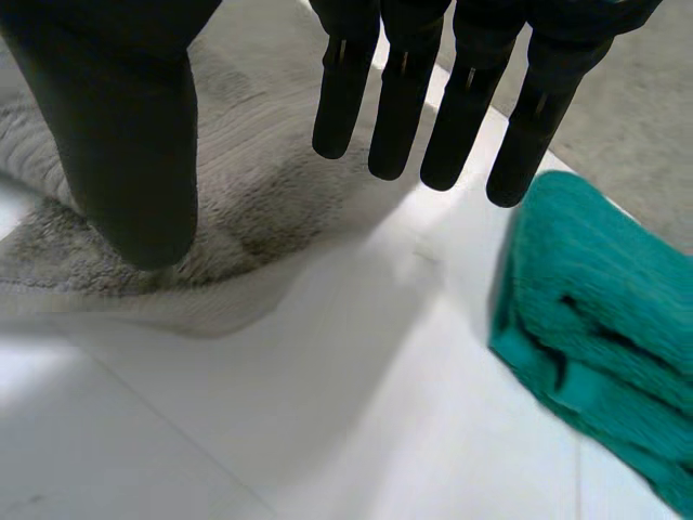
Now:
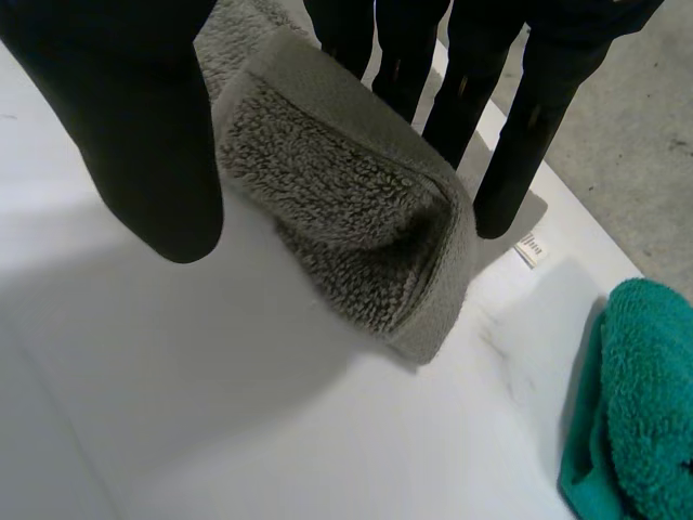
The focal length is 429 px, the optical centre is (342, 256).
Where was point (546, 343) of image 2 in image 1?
[472, 244]
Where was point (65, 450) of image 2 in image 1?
[117, 387]
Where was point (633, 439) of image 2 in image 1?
[524, 292]
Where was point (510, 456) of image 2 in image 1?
[447, 332]
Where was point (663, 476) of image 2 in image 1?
[547, 312]
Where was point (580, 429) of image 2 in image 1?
[504, 301]
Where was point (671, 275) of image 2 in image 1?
[593, 159]
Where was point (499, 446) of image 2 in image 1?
[437, 327]
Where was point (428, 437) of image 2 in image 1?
[376, 331]
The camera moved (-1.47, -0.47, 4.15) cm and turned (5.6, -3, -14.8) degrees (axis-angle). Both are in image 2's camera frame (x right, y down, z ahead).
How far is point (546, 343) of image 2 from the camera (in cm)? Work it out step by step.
Same point in image 1: (472, 244)
Lens distortion: small
With the camera's turn undone = (472, 244) rotated by (-5.6, 3, 14.8) degrees = (491, 323)
Parallax in x = 491 − 546 = -55 px
Pixels from centre = 491 − 342 = 149 px
Depth = (focal length × move right − pixels from centre × move ahead) / parallax = (429 × (-1.47) − 149 × 4.15) / (-55) = (-630.63 − 618.35) / (-55) = -1248.98 / (-55) = 22.7 cm
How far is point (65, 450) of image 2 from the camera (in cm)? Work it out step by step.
Same point in image 1: (117, 387)
Lens distortion: small
With the camera's turn undone = (117, 387) rotated by (-5.6, 3, 14.8) degrees = (108, 369)
Parallax in y = 369 − 450 = -81 px
Pixels from centre = 369 − 256 = 113 px
Depth = (focal length × move down − pixels from centre × move ahead) / parallax = (429 × (-0.47) − 113 × 4.15) / (-81) = (-201.63 − 468.95) / (-81) = -670.58 / (-81) = 8.3 cm
